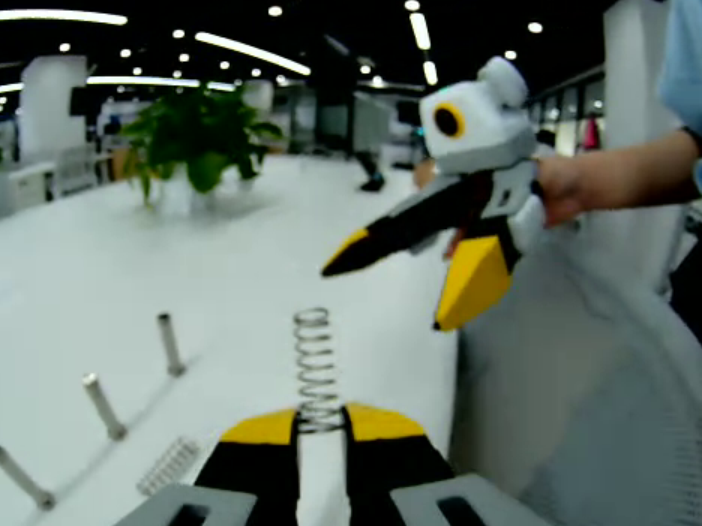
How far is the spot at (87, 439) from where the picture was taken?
From where the picture was taken, the spot at (87, 439) is about 14.2 cm away.

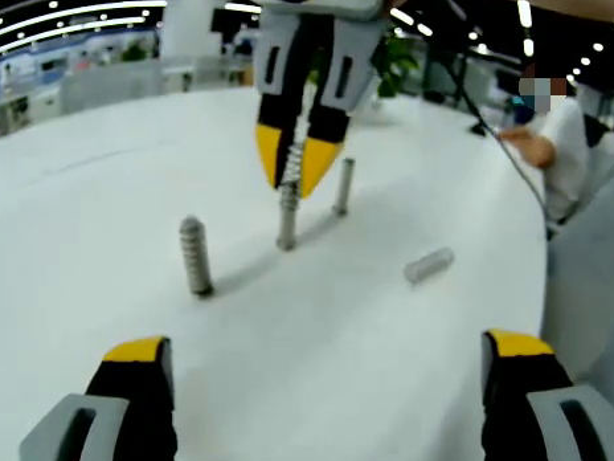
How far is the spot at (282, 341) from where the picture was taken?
From where the picture was taken, the spot at (282, 341) is about 15.9 cm away.

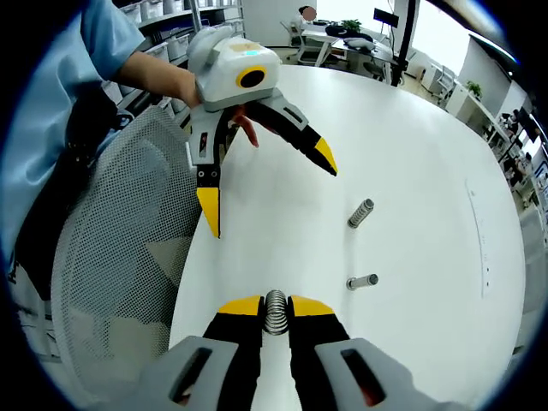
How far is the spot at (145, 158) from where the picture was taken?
From where the picture was taken, the spot at (145, 158) is about 19.9 cm away.

